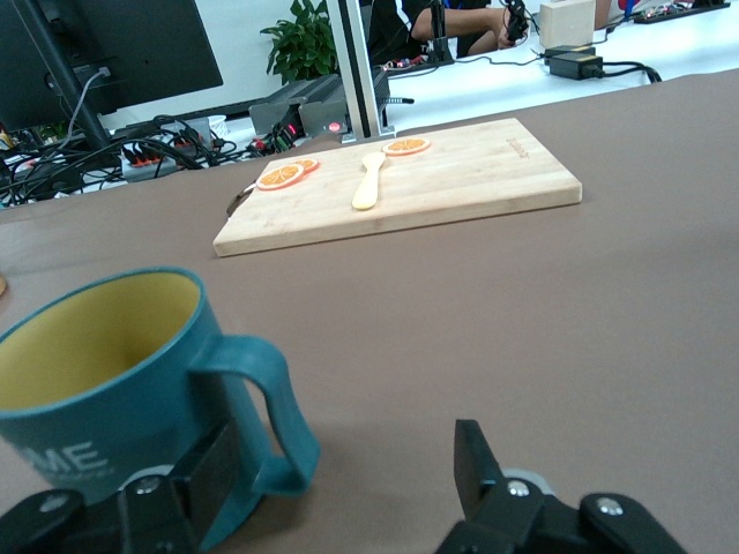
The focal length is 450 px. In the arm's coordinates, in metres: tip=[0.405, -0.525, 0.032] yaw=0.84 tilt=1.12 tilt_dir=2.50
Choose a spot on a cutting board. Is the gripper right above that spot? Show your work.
Cutting board: pixel (462, 186)
Where the gripper would land: (367, 515)
Error right in the picture ≈ 0.092 m
Error up in the picture ≈ 0.293 m
Picture right, in the arm's axes = (cos(yaw), sin(yaw)) = (cos(0.84), sin(0.84)) = (0.667, 0.745)
Picture up, in the arm's axes = (-sin(yaw), cos(yaw)) = (-0.745, 0.667)
Move = error right · picture right + error up · picture up = 0.092 · (0.667, 0.745) + 0.293 · (-0.745, 0.667) = (-0.157, 0.264) m
Target = tip + move = (0.405, -0.525) + (-0.157, 0.264) = (0.248, -0.261) m
Length of the move = √((-0.157)² + 0.264²) = 0.307 m
Lined up (within 0.02 m)? 0.307 ≥ 0.02, so no
